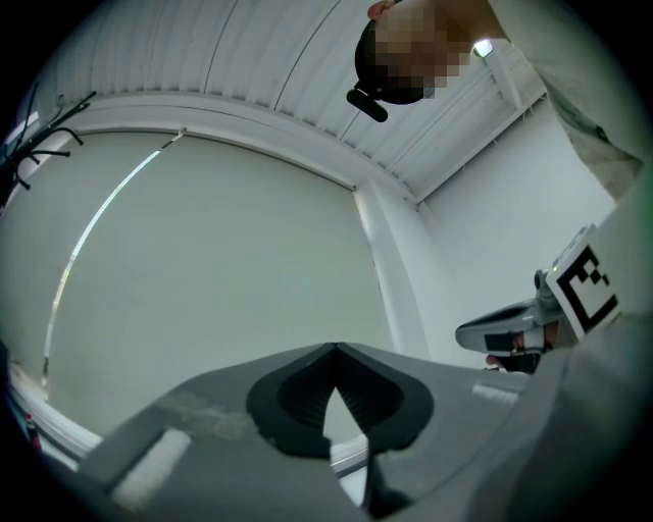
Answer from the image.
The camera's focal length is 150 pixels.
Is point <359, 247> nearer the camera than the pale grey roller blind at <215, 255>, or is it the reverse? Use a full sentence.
Comparing how far point <359, 247> and the pale grey roller blind at <215, 255> are from the camera, the nearer is the pale grey roller blind at <215, 255>.
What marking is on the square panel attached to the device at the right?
It has a black and white blocky pattern, like a printed visual marker.
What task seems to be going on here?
A person seems to be using hand-held grippers, but the exact task isn't clear because nothing is seen being gripped.
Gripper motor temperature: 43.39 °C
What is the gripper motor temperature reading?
The gripper motor temperature reads 43.39 °C.
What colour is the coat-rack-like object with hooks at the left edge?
Black
